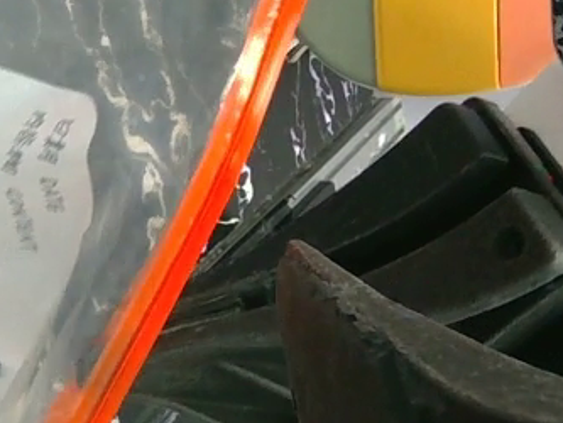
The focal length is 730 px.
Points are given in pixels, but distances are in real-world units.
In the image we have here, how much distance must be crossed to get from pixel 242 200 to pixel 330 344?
0.468 m

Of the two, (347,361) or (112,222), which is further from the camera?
(112,222)

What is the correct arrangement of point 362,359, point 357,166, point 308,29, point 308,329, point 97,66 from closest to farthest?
point 362,359, point 308,329, point 97,66, point 308,29, point 357,166

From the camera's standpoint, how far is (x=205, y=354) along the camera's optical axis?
0.628ft

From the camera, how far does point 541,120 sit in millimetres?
208

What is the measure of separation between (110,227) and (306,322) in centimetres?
33.3

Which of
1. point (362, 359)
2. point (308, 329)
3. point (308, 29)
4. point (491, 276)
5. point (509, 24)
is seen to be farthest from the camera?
point (308, 29)

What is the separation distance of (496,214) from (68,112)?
278 mm

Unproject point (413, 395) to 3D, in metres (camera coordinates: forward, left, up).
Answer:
(0.079, -0.013, -0.018)

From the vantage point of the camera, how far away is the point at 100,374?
185mm

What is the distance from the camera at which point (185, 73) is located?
0.493 metres

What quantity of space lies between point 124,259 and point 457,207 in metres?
0.291

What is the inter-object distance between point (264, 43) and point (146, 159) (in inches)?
12.19

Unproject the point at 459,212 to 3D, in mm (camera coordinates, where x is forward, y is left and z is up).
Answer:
(201, -44, 0)

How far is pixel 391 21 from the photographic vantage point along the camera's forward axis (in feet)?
1.717

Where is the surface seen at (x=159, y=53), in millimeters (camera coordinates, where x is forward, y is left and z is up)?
(467, 80, 103)

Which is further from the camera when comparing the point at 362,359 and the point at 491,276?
the point at 491,276

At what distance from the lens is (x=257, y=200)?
597 mm

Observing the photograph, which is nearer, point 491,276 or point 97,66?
point 491,276

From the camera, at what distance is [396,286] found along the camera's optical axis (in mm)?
190

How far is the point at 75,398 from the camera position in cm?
18.7

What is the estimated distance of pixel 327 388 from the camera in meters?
0.111

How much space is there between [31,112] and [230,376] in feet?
0.755
